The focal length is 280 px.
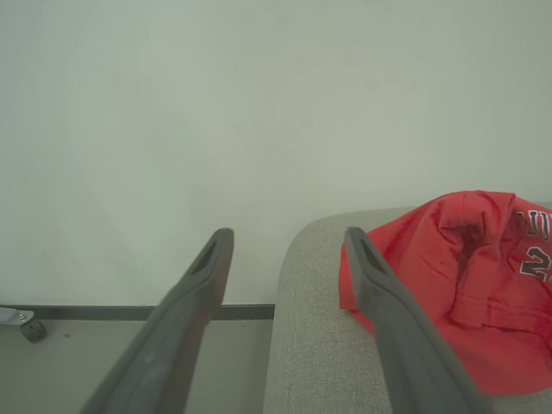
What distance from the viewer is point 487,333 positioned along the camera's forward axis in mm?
170

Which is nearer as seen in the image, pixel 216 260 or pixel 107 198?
pixel 216 260

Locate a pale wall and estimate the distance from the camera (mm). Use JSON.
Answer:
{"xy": [278, 115], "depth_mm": 461}

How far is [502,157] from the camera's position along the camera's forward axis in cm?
43.8

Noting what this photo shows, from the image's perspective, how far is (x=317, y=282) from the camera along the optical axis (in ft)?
1.086

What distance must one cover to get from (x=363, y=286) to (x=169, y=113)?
47.8 centimetres

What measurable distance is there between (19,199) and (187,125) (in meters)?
0.416

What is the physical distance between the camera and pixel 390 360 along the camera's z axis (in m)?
0.066

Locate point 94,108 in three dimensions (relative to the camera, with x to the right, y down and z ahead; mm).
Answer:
(-299, -163, 496)

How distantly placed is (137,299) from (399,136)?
0.697 metres

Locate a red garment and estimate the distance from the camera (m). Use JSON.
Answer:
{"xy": [508, 288], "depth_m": 0.180}

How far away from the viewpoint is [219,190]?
0.539 m

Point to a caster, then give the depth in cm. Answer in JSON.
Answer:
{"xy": [33, 329], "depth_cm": 70.3}

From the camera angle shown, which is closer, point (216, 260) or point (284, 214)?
point (216, 260)

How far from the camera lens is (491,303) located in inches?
7.06

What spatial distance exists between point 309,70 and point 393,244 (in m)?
0.311

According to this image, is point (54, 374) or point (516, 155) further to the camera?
point (54, 374)

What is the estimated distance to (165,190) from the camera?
0.554 metres

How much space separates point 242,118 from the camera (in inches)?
18.54

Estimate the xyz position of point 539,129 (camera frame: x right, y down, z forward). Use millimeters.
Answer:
(421, -126, 410)
